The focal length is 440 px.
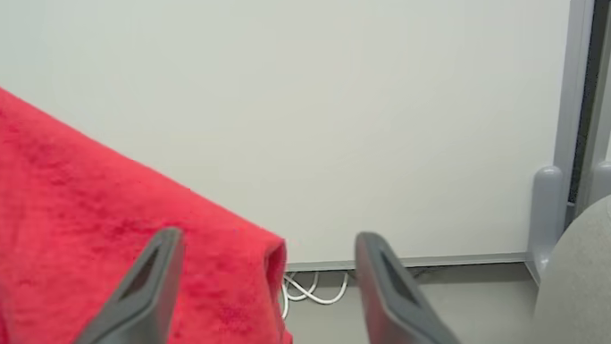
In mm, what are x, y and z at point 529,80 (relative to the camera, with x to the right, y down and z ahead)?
(316, -128, 656)

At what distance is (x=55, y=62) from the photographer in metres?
0.725

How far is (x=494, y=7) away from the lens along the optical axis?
2.039 feet

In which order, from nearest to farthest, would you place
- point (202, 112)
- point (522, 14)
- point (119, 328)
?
point (119, 328) < point (522, 14) < point (202, 112)

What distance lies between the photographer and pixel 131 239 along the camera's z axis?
113mm

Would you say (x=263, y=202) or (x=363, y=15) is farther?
(x=263, y=202)

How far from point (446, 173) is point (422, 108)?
0.389ft

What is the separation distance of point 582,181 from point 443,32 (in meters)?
0.329

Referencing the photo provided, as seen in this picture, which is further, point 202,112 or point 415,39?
point 202,112

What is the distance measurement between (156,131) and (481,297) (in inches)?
25.90

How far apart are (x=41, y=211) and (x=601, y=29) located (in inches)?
28.21

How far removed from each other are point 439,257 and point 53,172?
2.537 ft

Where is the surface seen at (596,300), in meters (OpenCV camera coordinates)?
(0.244, 0.108, 0.368)

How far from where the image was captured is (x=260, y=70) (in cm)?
69.3

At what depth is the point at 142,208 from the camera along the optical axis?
114 millimetres

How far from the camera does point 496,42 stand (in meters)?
0.640

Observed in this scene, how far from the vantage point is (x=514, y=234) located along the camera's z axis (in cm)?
76.7

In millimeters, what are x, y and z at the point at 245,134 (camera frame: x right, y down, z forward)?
(-103, -62, 742)

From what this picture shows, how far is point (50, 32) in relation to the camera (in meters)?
0.705

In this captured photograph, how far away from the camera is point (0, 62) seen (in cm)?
73.7

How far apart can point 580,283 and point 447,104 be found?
0.348m

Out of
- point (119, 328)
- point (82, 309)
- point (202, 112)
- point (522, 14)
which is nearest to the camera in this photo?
point (119, 328)
